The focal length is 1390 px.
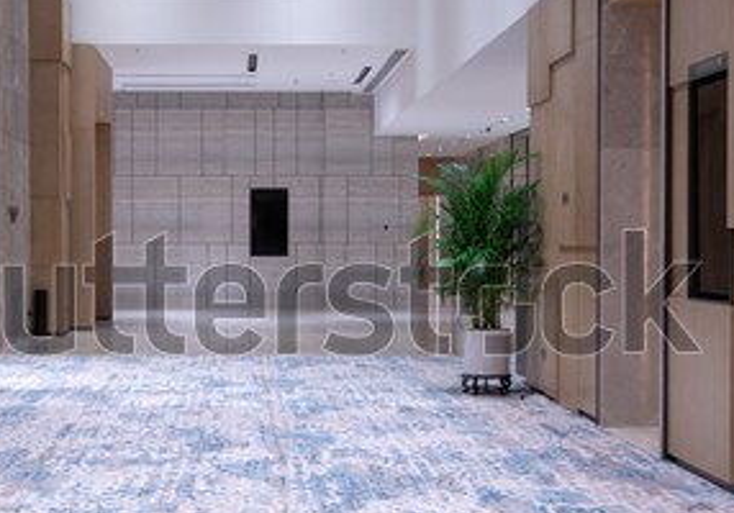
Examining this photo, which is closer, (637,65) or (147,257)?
(637,65)

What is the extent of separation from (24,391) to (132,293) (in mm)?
16633

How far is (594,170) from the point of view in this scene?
9.96m

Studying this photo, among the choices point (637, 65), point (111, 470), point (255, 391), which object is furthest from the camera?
point (255, 391)

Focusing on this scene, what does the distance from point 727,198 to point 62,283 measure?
1197 cm

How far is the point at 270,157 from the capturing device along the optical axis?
91.2 ft

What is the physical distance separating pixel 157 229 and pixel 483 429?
18925 mm

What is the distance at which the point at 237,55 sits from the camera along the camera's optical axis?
20936mm

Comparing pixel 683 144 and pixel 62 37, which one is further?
pixel 62 37

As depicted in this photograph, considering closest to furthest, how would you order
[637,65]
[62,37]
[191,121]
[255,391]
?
[637,65], [255,391], [62,37], [191,121]

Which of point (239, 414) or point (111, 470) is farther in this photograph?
point (239, 414)

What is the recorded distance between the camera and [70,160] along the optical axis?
18394mm

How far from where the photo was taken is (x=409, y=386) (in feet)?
40.1

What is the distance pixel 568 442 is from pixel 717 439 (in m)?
1.59

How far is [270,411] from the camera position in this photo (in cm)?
1022

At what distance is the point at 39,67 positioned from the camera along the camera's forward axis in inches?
665

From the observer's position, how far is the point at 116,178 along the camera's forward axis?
27.3 metres

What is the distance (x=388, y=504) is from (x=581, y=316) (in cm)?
407

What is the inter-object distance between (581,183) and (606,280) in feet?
2.75

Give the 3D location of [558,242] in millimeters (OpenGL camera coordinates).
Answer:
(1474, 105, -10928)

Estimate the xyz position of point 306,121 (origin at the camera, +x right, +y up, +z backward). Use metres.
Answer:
(-1.21, 2.68, -27.87)

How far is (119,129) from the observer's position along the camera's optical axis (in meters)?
27.3

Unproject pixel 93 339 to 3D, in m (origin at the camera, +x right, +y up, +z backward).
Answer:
(-3.55, -1.08, -17.87)
